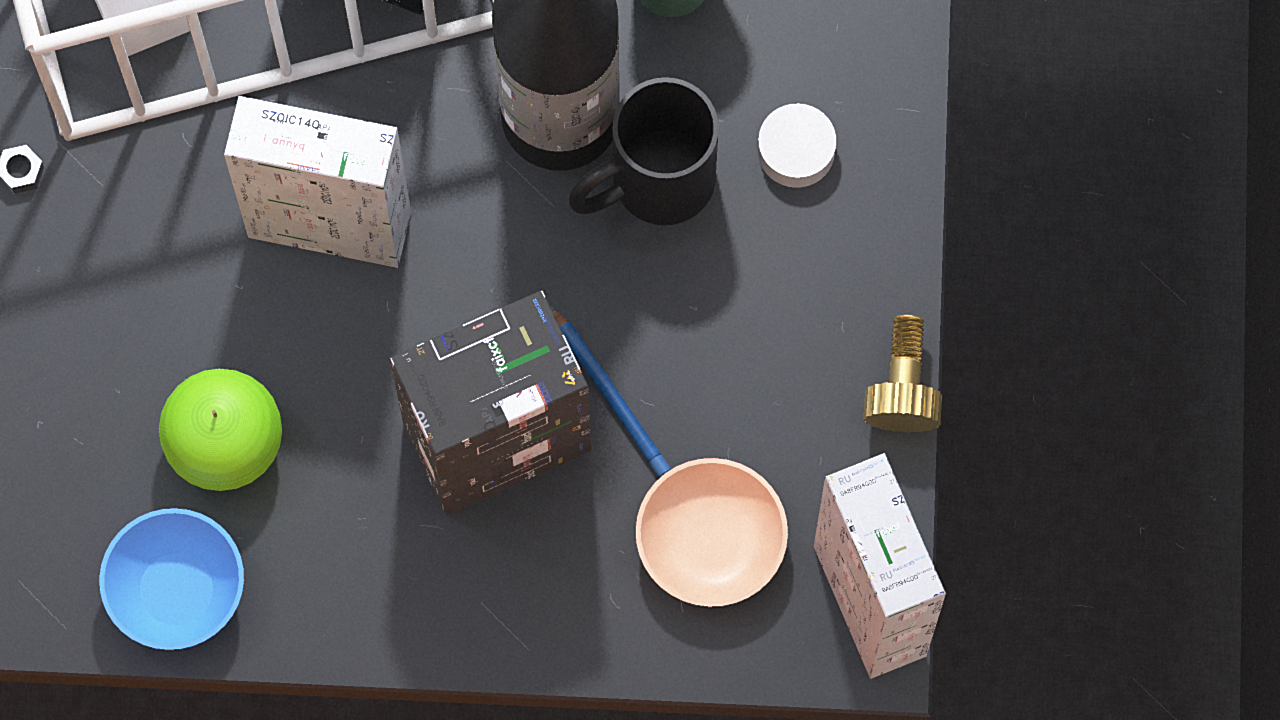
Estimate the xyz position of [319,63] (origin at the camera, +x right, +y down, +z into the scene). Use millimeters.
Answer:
(-205, -189, 2855)

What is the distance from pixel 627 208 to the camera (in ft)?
9.313

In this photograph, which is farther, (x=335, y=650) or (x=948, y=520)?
(x=948, y=520)

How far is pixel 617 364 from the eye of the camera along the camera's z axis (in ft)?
9.235

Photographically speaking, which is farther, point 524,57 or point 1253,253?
point 1253,253

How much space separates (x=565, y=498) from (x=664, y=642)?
111 millimetres

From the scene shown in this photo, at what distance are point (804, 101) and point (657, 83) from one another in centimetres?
13.8

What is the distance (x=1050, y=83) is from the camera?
3.848 m

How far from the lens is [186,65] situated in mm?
2867

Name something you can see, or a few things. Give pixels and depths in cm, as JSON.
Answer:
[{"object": "bowl", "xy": [711, 532], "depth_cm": 278.2}]

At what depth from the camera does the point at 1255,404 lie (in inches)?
145.43

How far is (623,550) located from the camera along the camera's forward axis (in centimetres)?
278.3

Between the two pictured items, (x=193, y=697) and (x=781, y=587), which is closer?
(x=781, y=587)

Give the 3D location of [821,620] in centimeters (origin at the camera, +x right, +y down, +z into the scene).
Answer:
(11.3, 16.2, 277.1)

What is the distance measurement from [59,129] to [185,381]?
0.666 feet

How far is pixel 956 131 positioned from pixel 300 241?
3.720ft

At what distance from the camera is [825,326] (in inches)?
111.08

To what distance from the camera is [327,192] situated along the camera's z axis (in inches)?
106.37
